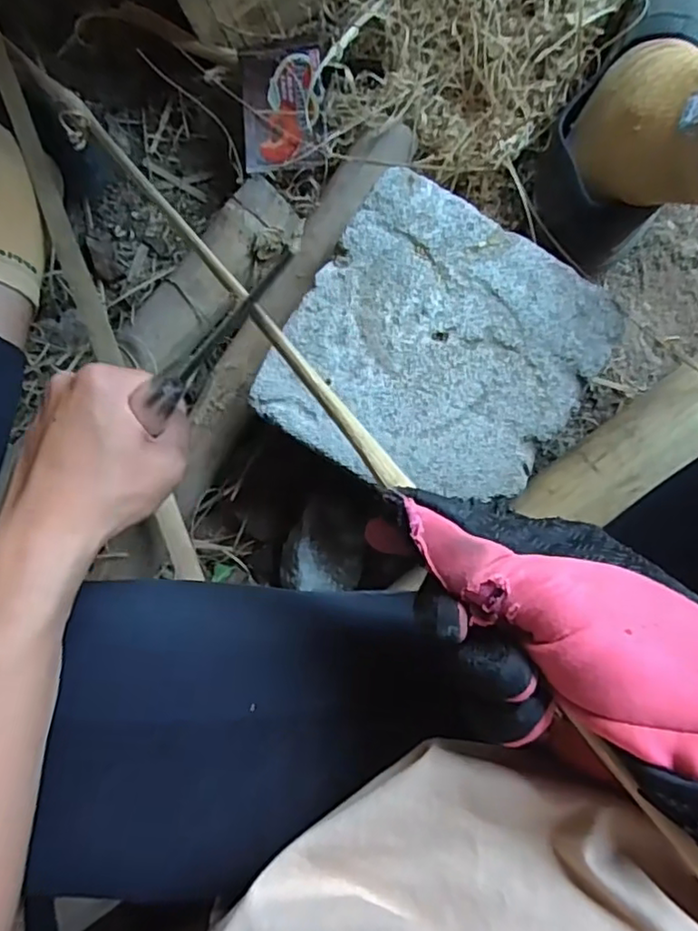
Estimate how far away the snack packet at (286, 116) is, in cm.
47.8
